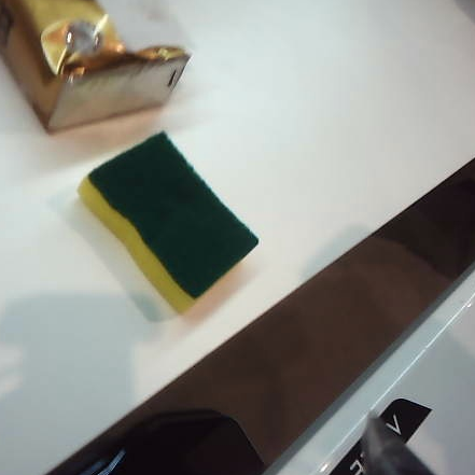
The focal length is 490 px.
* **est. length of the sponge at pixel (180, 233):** 9.9 cm
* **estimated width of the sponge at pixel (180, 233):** 6.9 cm
